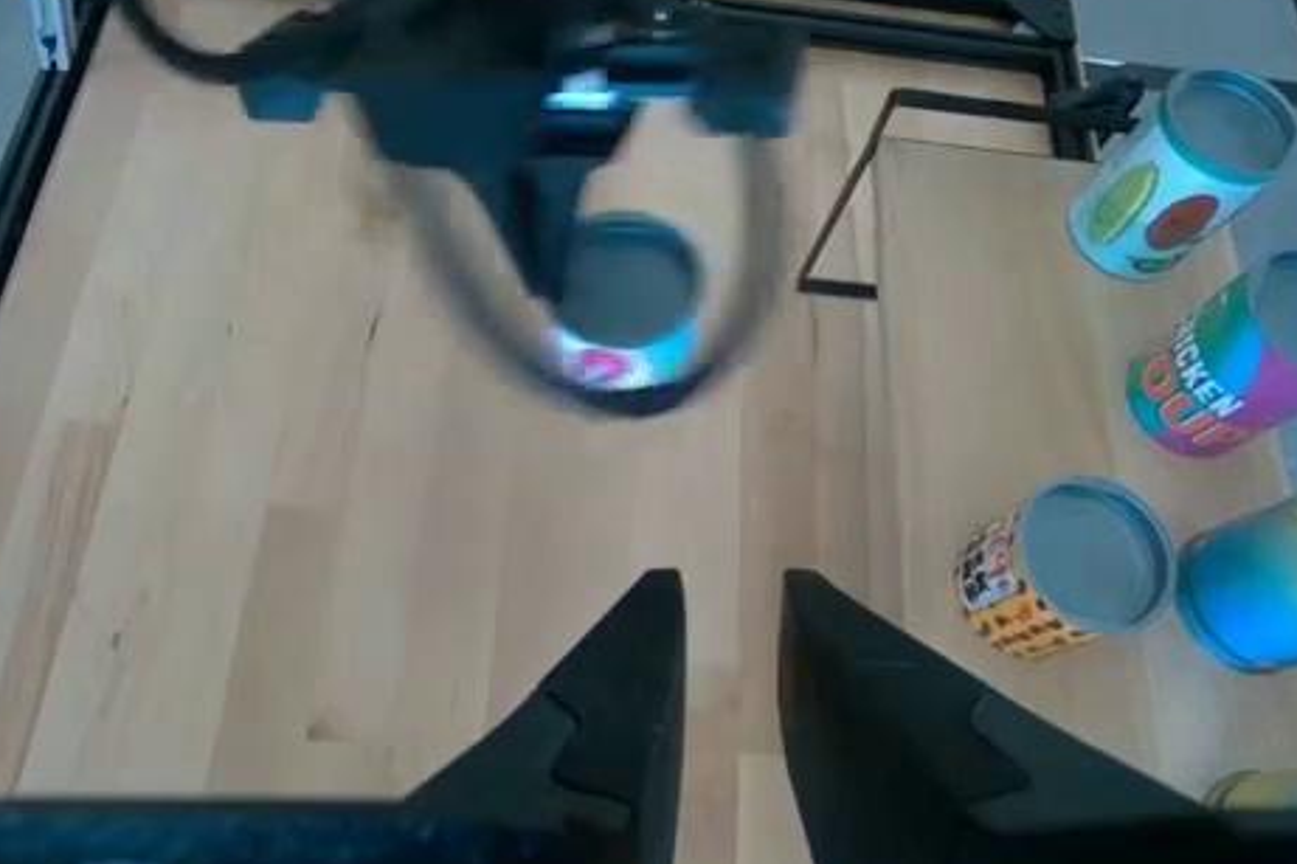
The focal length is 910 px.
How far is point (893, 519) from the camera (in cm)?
41.8
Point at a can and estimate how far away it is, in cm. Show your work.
Position in the image: (1197, 164)
Edge pixels: (1131, 134), (1232, 215)
Apparent span = sqrt((1232 - 1131)**2 + (215 - 134)**2) = 129 px
Actual span ~ 6.0 cm
Depth = focal length * actual span / apparent span = 910 * 6.0 / 129 = 42.3 cm
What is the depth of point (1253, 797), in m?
0.355
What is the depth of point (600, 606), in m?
0.534
